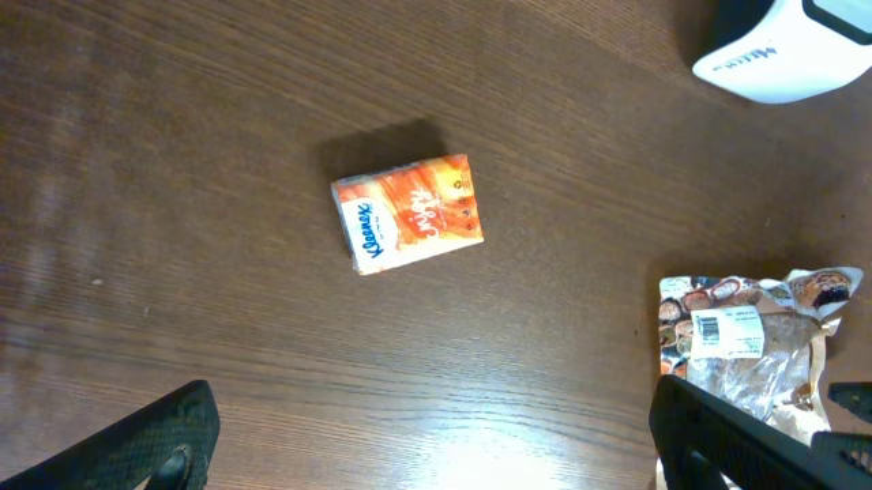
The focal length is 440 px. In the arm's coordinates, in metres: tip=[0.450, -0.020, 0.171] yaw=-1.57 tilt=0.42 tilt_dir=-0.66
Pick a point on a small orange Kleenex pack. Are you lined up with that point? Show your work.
Small orange Kleenex pack: at (406, 204)
Going straight down, the gripper lands at: (361, 272)
Error right in the image ≈ 0.025 m
Error up in the image ≈ 0.036 m
Image right, in the arm's axes = (cos(yaw), sin(yaw)) = (cos(-1.57), sin(-1.57)) = (0.001, -1.000)
Image up, in the arm's axes = (-sin(yaw), cos(yaw)) = (1.000, 0.001)
Move = error right × image right + error up × image up = 0.025 × (0.001, -1.000) + 0.036 × (1.000, 0.001) = (0.036, -0.025) m
Target = tip + move = (0.450, -0.020) + (0.036, -0.025) = (0.486, -0.045) m
Distance to move = √(0.036² + (-0.025)²) = 0.044 m
Lined up (within 0.02 m)? 0.044 ≥ 0.02, so no
